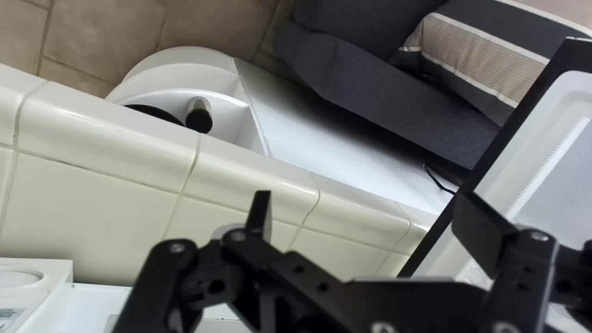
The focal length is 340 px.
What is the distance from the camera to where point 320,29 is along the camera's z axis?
0.798 m

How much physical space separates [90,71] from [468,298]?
1.270 m

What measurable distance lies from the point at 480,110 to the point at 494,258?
69.3cm

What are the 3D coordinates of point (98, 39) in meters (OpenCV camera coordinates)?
(-0.615, -0.397, 1.045)

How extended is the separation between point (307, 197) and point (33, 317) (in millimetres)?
286

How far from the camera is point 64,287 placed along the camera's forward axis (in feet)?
1.149

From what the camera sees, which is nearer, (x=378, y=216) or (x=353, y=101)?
(x=378, y=216)

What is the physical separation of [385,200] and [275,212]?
17.4cm

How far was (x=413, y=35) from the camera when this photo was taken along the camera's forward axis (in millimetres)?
815

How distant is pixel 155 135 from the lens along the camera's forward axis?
0.342 metres

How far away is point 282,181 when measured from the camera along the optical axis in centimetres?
39.9

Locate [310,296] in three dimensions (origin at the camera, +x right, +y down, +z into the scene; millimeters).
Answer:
(3, 31, 81)

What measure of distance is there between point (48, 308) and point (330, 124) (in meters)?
0.663

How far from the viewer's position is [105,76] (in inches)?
43.37

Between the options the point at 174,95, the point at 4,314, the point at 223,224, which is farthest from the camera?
the point at 174,95

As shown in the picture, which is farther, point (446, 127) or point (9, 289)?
point (446, 127)

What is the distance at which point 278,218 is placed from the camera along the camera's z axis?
0.421m

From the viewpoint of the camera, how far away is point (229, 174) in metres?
0.374

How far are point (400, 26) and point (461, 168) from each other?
1.283ft

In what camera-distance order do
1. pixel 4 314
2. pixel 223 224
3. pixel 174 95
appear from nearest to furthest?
1. pixel 4 314
2. pixel 223 224
3. pixel 174 95

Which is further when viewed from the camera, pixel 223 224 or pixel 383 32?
pixel 383 32

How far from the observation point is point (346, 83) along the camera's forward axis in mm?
699

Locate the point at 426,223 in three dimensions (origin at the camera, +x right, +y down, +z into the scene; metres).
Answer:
(0.190, 0.082, 0.502)
